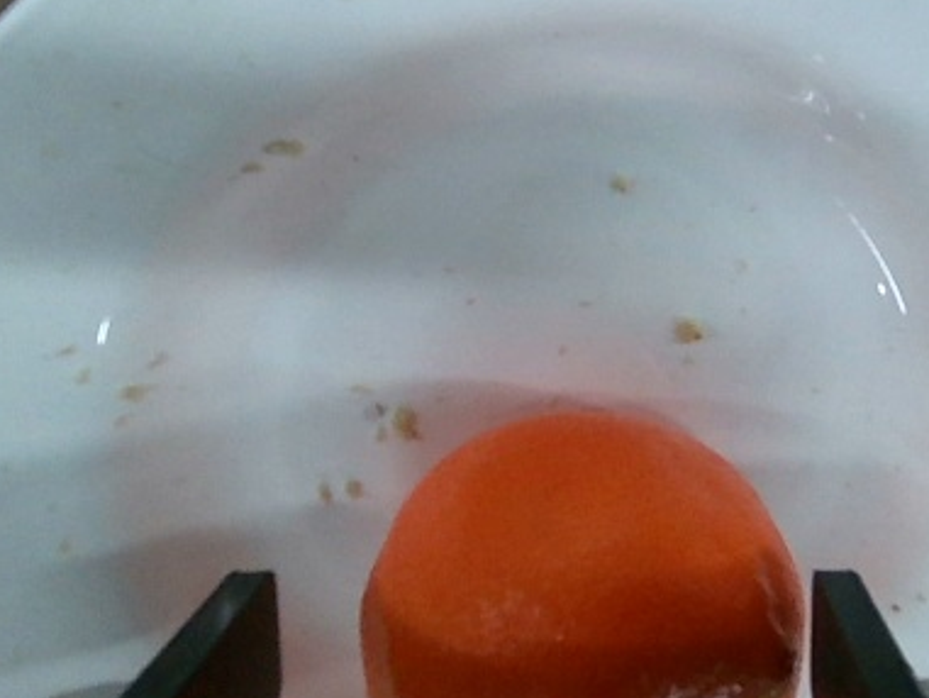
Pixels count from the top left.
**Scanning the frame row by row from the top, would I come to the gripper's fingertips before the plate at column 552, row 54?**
no

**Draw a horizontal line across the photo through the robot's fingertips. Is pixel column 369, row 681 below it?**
yes

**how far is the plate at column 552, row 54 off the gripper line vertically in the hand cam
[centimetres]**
9 centimeters up

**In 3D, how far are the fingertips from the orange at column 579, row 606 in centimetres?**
3 centimeters

